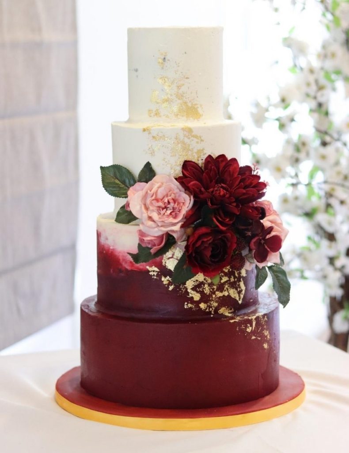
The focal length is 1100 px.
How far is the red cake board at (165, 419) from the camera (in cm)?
161.7
